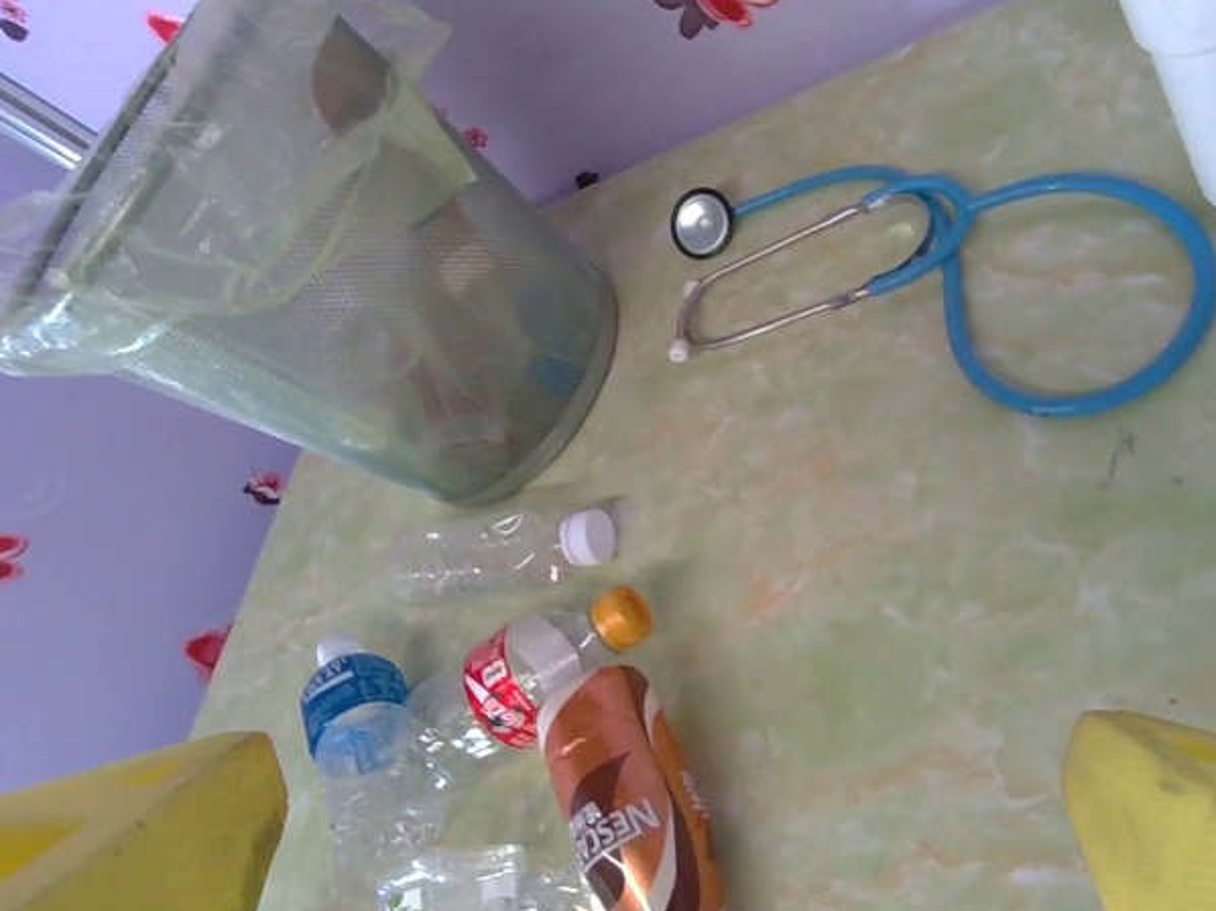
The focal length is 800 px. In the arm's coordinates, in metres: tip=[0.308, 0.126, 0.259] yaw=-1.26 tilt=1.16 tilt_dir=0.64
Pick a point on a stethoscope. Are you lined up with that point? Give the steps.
Stethoscope: at (954, 297)
Spot straight below the gripper: (1136, 905)
Offset right in the picture ≈ 0.009 m, ignoring height (the point only appears left of the landing spot because of the viewpoint)
Offset up in the picture ≈ 0.257 m
Picture right, in the arm's axes = (cos(yaw), sin(yaw)) = (cos(-1.26), sin(-1.26)) = (0.306, -0.952)
Picture up, in the arm's axes = (-sin(yaw), cos(yaw)) = (0.952, 0.306)
Move = offset right × picture right + offset up × picture up = 0.009 × (0.306, -0.952) + 0.257 × (0.952, 0.306) = (0.247, 0.070) m
New position = tip + move = (0.308, 0.126) + (0.247, 0.070) = (0.555, 0.196) m
Length of the move = √(0.247² + 0.070²) = 0.257 m
Lined up (within 0.02 m)? 0.257 ≥ 0.02, so no
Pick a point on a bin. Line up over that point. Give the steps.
Bin: at (306, 267)
Spot straight below the gripper: (1136, 905)
Offset right in the picture ≈ -0.228 m
Offset up in the picture ≈ 0.269 m
Picture right, in the arm's axes = (cos(yaw), sin(yaw)) = (cos(-1.26), sin(-1.26)) = (0.306, -0.952)
Picture up, in the arm's axes = (-sin(yaw), cos(yaw)) = (0.952, 0.306)
Move = offset right × picture right + offset up × picture up = -0.228 × (0.306, -0.952) + 0.269 × (0.952, 0.306) = (0.186, 0.299) m
New position = tip + move = (0.308, 0.126) + (0.186, 0.299) = (0.494, 0.425) m
Length of the move = √(0.186² + 0.299²) = 0.352 m
Lined up already (within 0.02 m)? 0.352 ≥ 0.02, so no
